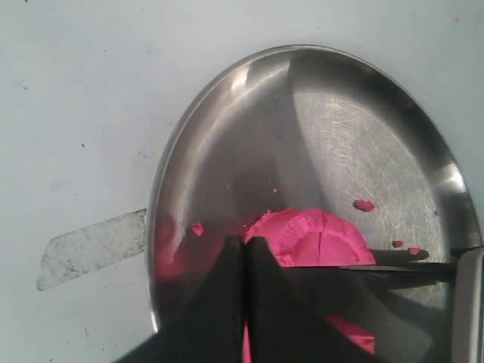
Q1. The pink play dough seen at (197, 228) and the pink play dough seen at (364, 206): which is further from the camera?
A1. the pink play dough seen at (364, 206)

